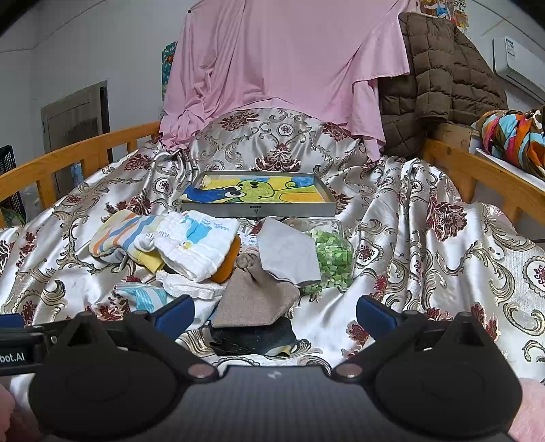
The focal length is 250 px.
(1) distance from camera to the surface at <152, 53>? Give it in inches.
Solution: 43.2 inches
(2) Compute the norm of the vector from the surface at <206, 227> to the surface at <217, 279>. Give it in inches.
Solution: 3.3 inches
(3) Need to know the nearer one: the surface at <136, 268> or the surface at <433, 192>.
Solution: the surface at <136, 268>
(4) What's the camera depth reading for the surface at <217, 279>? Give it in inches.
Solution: 14.1 inches
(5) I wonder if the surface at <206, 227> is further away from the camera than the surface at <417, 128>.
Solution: no
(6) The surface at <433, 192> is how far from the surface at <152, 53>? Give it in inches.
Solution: 64.1 inches
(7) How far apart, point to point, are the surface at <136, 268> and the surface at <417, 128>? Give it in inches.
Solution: 36.7 inches
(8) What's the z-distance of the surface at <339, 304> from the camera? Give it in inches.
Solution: 12.7 inches
